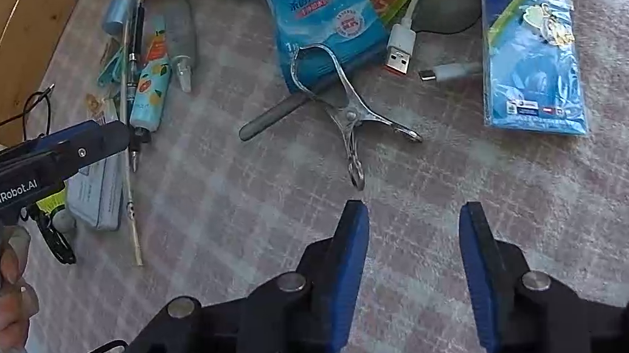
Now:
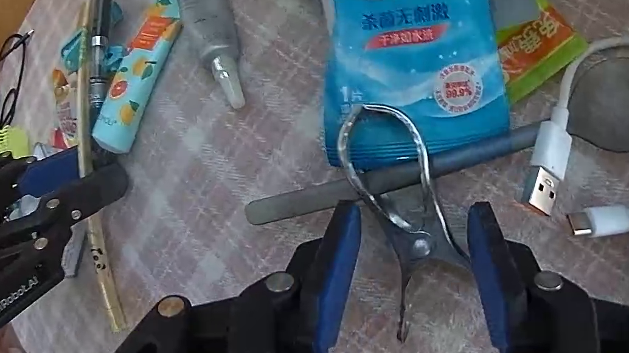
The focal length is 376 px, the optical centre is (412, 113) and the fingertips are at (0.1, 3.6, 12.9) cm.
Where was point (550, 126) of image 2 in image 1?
[398, 26]
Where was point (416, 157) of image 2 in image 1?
[335, 68]
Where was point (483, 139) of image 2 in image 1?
[371, 46]
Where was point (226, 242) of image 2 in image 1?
[225, 161]
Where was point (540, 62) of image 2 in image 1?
out of view
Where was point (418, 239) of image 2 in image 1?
[349, 112]
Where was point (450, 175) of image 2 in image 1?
[357, 70]
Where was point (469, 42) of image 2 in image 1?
out of view
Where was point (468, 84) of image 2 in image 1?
[354, 19]
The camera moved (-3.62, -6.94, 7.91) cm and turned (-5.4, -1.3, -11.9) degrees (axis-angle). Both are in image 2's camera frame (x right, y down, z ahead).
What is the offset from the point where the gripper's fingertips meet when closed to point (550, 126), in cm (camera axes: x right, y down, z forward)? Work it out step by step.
Same point in image 1: (398, 26)
Lens distortion: small
Without the rotation = (398, 26) rotated by (5.4, 1.3, 11.9) degrees = (429, -12)
Shift in y = -12 - 126 = -138 px
Pixels from centre = -12 - 113 = -125 px
Depth = (focal length * move down - pixels from centre * move ahead) / shift = (376 * (-6.94) - (-125) * 7.91) / (-138) = (-2609.44 - (-988.75)) / (-138) = -1620.69 / (-138) = 11.7 cm
Right of the camera: about 4.5 cm
Down from the camera: about 0.4 cm
From the fingertips = (right, down, depth) - fingertips = (4.5, 0.4, 11.7) - (0.1, 3.6, 12.9) = (4.4, -3.2, -1.2) cm
Would closing now pinch that exact spot? no
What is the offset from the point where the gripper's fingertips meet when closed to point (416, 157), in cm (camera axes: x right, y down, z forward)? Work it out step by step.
Same point in image 1: (335, 68)
Lens distortion: small
Without the rotation = (335, 68) rotated by (5.4, 1.3, 11.9) degrees = (357, 18)
Shift in y = 18 - 157 = -139 px
Pixels from centre = 18 - 113 = -95 px
Depth = (focal length * move down - pixels from centre * move ahead) / shift = (376 * (-6.94) - (-95) * 7.91) / (-139) = (-2609.44 - (-751.45)) / (-139) = -1857.99 / (-139) = 13.4 cm
Right of the camera = (x - centre x) * depth / focal length = (416 - 412) * 13.4 / 376 = 0.1 cm
Down from the camera = (y - centre y) * depth / focal length = (157 - 113) * 13.4 / 376 = 1.6 cm
From the fingertips = (right, down, depth) - fingertips = (0.1, 1.6, 13.4) - (0.1, 3.6, 12.9) = (0.0, -2.0, 0.5) cm
Would closing now pinch that exact spot? no
